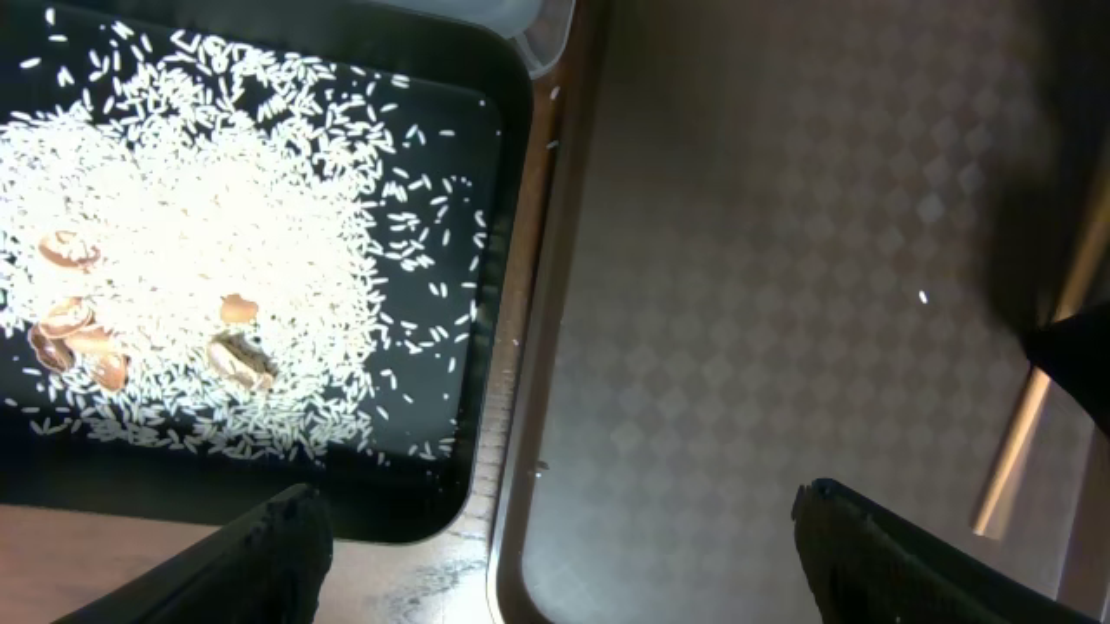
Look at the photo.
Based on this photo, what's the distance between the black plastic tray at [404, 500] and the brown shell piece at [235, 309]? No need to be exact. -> Approximately 4 inches
